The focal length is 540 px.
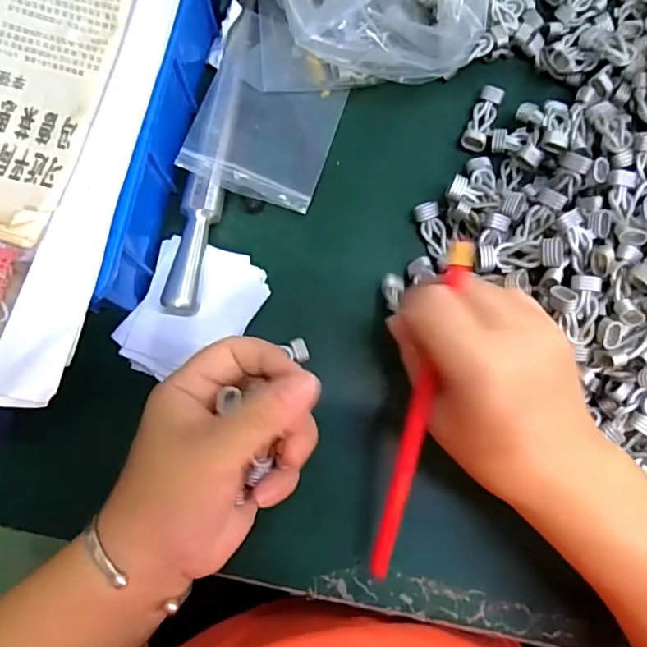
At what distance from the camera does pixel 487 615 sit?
298 millimetres

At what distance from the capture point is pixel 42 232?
0.241 meters

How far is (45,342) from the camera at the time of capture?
0.232 m

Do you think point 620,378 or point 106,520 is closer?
point 106,520

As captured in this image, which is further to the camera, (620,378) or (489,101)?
(489,101)

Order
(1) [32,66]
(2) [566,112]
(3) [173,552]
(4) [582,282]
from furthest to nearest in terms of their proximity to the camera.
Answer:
1. (2) [566,112]
2. (4) [582,282]
3. (1) [32,66]
4. (3) [173,552]

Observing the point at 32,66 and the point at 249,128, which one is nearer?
the point at 32,66

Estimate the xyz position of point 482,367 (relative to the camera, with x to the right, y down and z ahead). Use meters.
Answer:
(0.066, 0.018, 0.225)

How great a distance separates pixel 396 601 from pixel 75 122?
0.295m

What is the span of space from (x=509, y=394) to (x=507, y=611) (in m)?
0.150

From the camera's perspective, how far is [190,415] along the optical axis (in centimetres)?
23.7

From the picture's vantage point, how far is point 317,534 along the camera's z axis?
0.307m

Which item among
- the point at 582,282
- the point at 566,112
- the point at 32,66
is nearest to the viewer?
the point at 32,66

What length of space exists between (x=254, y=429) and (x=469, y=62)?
0.276 meters

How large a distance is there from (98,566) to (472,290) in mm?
198

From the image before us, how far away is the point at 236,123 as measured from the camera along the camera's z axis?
33.3cm

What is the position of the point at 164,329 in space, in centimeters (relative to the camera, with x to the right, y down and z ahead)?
(-9.4, 0.4, 31.9)

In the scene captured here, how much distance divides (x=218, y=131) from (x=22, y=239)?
139mm

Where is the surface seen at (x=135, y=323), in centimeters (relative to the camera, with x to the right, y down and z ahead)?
(-11.1, 0.0, 31.8)

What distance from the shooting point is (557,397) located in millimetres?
233

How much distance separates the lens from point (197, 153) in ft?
1.043

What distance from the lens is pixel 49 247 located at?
9.54 inches

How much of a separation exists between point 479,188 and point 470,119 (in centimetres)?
5.5
